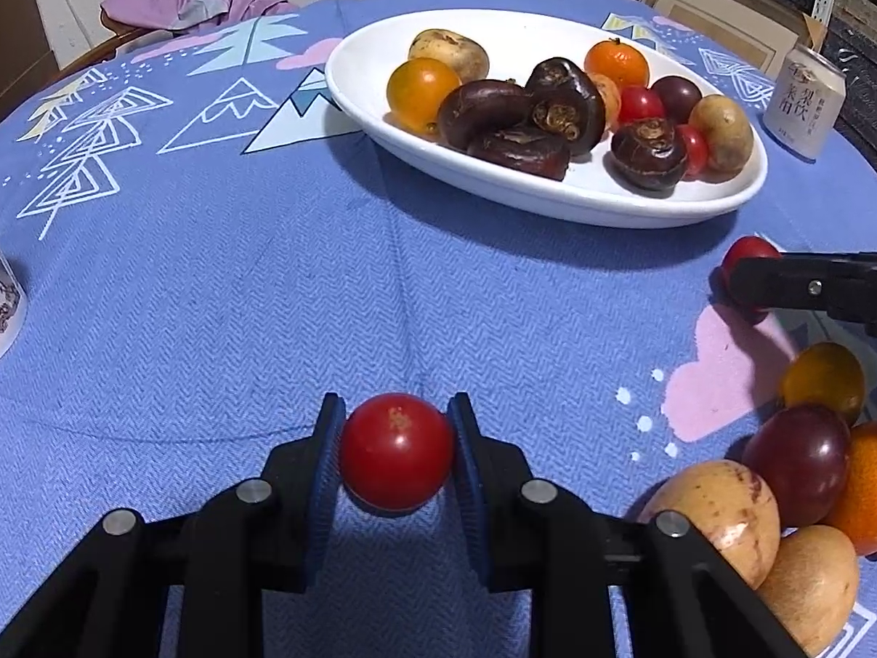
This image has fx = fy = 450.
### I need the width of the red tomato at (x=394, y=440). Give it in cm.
2.8

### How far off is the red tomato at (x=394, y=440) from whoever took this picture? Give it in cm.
10.1

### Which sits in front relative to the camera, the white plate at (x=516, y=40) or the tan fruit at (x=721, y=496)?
tan fruit

